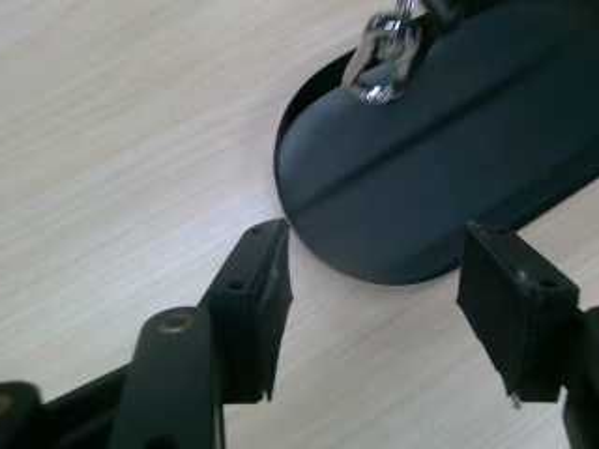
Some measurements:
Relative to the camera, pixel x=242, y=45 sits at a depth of 29 cm.
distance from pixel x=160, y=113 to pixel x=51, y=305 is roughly 14 cm
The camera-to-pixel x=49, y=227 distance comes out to 27 cm.
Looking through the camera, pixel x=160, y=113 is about 28 cm away.
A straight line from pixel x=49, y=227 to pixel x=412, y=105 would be 25 cm long.
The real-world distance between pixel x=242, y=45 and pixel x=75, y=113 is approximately 12 cm.
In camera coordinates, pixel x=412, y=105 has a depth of 28 cm.
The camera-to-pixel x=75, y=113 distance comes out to 28 cm.
